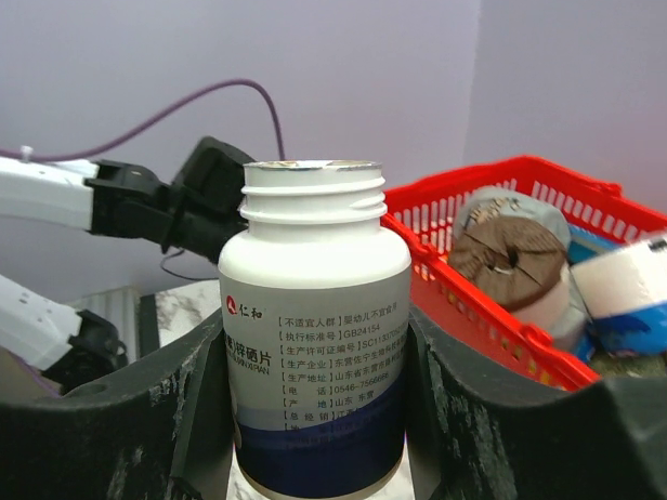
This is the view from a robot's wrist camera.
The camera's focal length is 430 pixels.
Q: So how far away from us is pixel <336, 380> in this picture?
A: 96mm
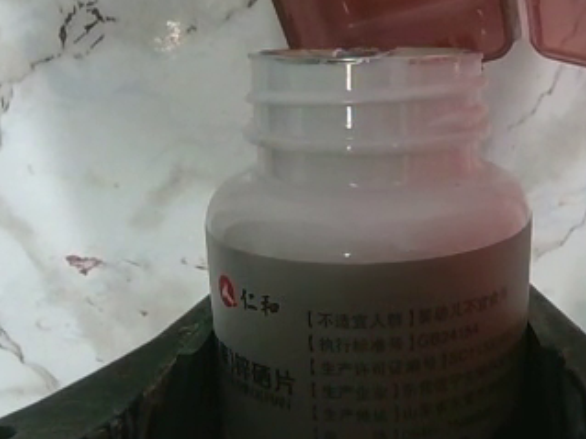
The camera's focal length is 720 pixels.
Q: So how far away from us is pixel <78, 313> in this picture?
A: 211mm
